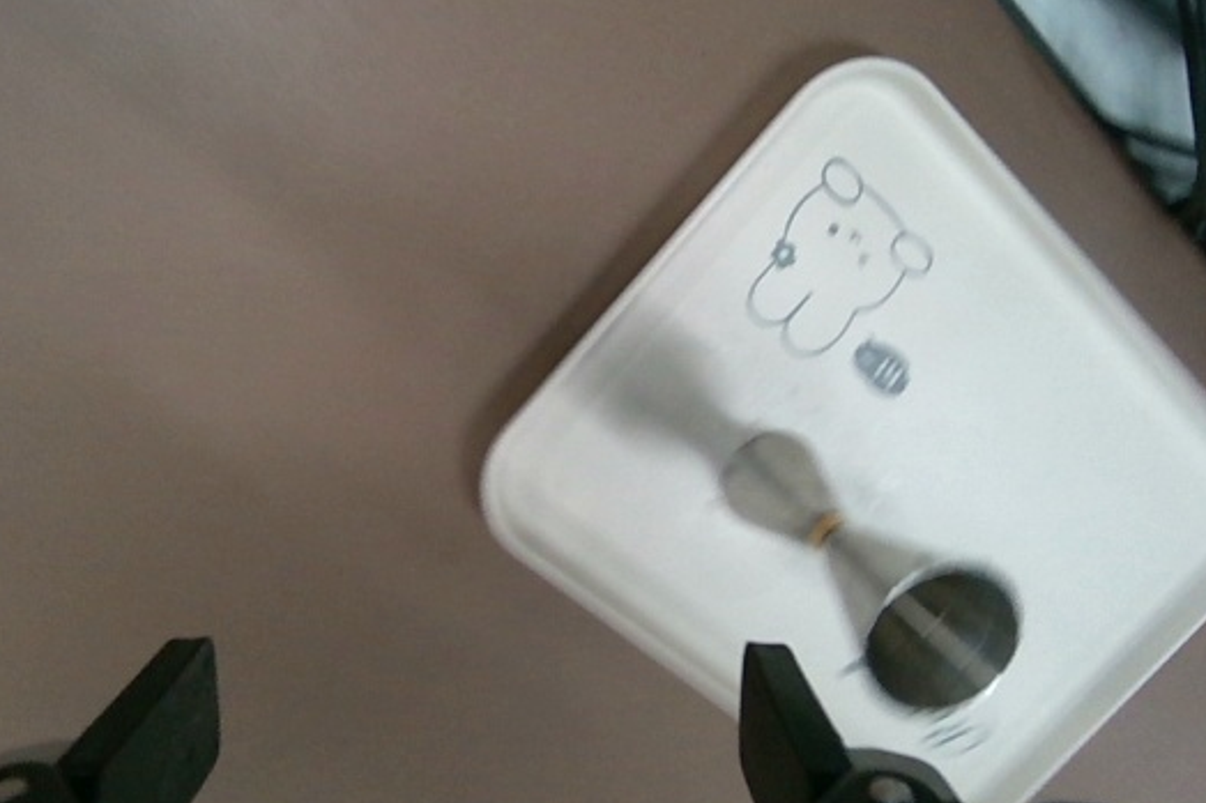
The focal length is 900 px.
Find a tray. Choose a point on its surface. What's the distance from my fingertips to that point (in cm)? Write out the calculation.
Where the fingertips would meet: pixel (478, 696), depth ≈ 16.4 cm
Tray: pixel (1078, 419), depth ≈ 36.7 cm
Forward = object depth - fingertip depth = 36.7 - 16.4 = 20.3 cm
Right of the fingertips ≈ 23.6 cm
Down from the fingertips ≈ -3.7 cm
Distance = √(forward² + right² + down²) = √(20.3² + 23.6² + (-3.7)²) = 31.3 cm
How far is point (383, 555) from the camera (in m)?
0.331
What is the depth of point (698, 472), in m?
0.343
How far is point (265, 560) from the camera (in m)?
0.323
